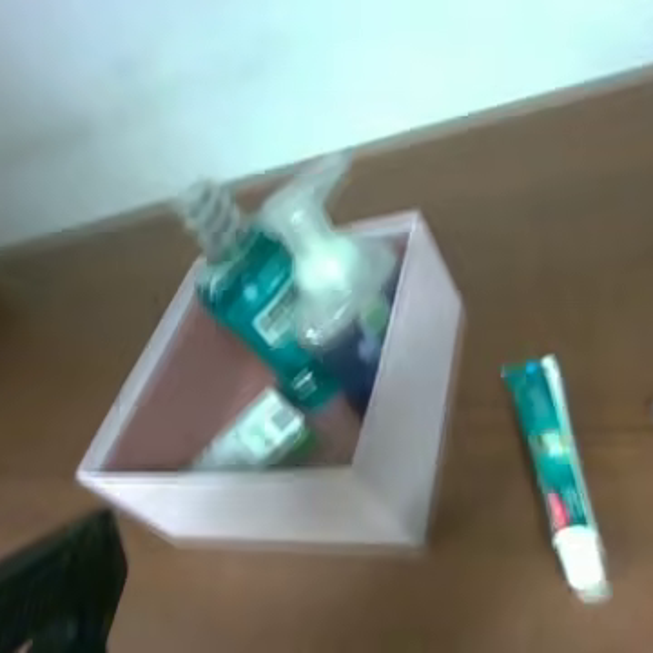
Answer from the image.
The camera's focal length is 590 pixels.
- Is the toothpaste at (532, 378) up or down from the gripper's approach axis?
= down
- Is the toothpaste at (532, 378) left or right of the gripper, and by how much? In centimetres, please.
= 7.8 to the right
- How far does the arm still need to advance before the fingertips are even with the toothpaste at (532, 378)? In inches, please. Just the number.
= 9.9
